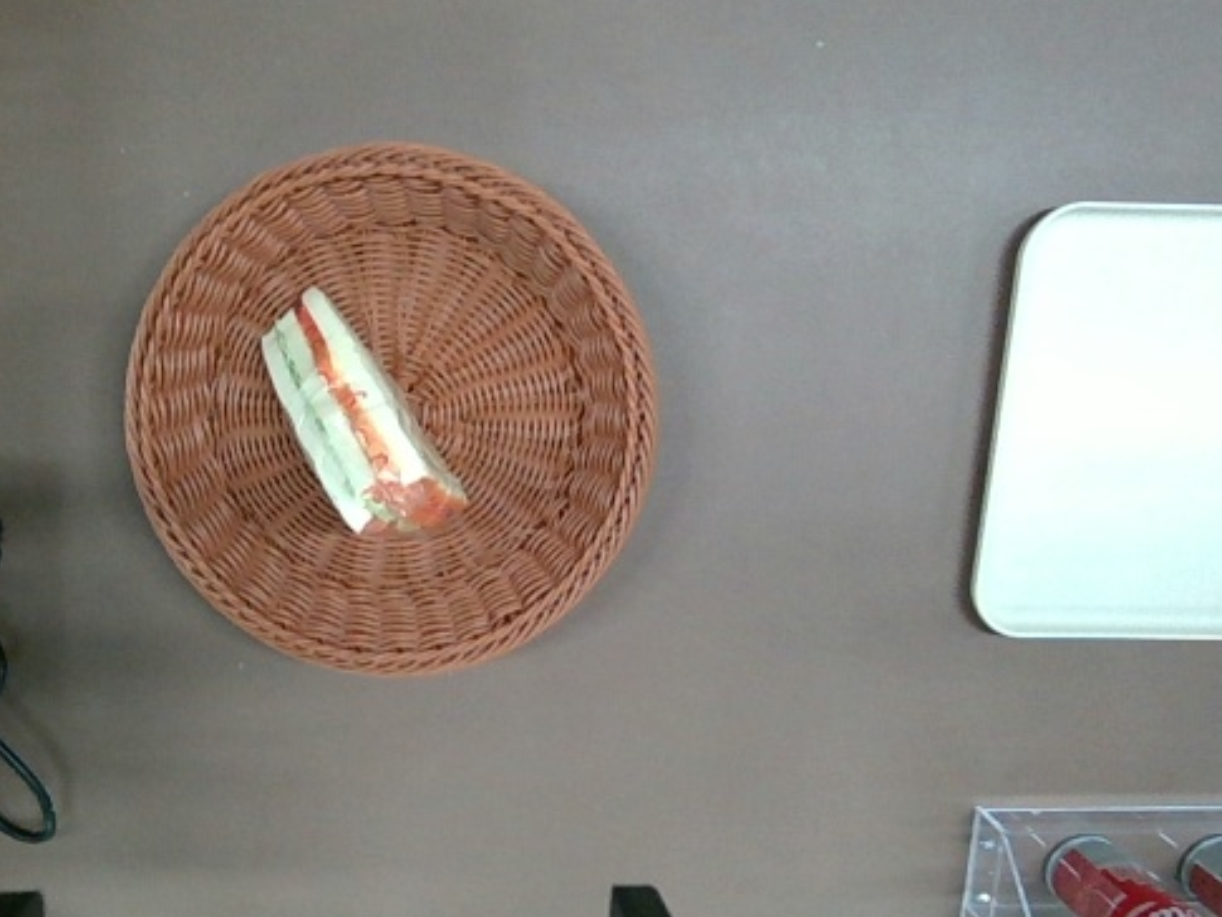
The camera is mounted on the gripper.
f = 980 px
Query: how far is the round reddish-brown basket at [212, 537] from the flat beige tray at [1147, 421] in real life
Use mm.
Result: 572 mm.
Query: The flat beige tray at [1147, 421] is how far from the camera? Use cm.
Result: 59.7 cm.
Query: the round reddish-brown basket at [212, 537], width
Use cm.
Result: 29.2 cm.
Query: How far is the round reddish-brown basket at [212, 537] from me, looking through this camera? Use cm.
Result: 57.1 cm.
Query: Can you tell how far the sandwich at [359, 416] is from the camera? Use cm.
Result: 49.4 cm.
